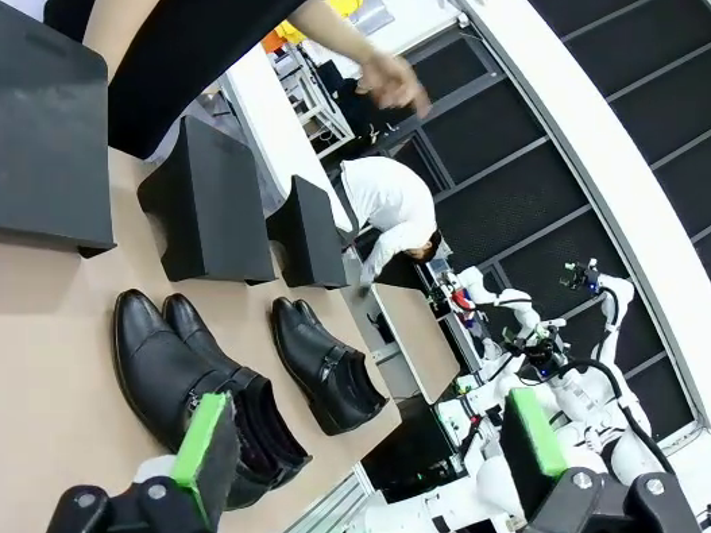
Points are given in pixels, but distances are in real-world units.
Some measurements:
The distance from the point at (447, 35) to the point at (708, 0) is 3.01 meters.
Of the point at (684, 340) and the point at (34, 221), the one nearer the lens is the point at (34, 221).
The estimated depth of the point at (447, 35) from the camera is 5.02 meters.
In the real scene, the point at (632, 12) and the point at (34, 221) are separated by 5.46 meters, point to point.
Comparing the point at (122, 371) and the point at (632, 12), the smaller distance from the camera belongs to the point at (122, 371).
